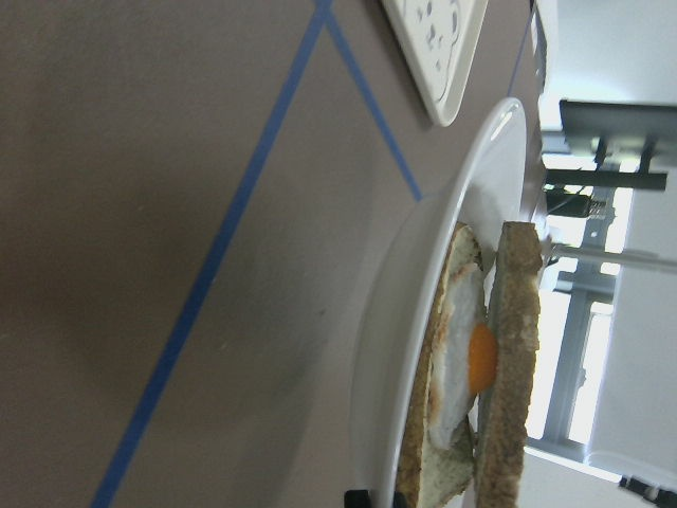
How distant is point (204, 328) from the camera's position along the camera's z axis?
0.267 meters

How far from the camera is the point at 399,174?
0.460m

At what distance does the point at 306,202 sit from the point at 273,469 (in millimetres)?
206

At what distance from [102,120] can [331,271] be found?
22.4cm

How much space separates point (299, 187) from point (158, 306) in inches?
4.93

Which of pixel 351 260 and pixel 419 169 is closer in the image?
pixel 351 260

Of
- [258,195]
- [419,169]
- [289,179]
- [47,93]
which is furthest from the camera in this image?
[419,169]

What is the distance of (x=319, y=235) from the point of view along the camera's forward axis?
35.7 centimetres

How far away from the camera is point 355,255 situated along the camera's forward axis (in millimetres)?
419

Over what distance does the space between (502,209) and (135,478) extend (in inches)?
8.83

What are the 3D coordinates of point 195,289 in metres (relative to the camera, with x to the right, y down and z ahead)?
(-0.074, 0.017, 0.254)

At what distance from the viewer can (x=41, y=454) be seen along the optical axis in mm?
198

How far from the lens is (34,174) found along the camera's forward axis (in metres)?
0.173

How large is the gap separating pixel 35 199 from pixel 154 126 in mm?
59

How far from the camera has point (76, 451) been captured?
21.2 cm

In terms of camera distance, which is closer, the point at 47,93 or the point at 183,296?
the point at 47,93

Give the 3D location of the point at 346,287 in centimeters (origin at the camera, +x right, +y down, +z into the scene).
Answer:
(0.7, 2.7, 41.7)

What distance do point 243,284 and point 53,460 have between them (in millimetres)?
126

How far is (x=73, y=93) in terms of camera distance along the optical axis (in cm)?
17.8

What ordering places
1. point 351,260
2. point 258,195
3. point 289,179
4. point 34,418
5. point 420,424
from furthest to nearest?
point 351,260 → point 289,179 → point 258,195 → point 34,418 → point 420,424

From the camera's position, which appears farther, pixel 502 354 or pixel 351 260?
pixel 351 260

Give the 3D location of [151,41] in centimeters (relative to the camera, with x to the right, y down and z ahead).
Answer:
(-7.7, -8.8, 20.1)

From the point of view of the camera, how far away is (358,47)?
13.49 inches
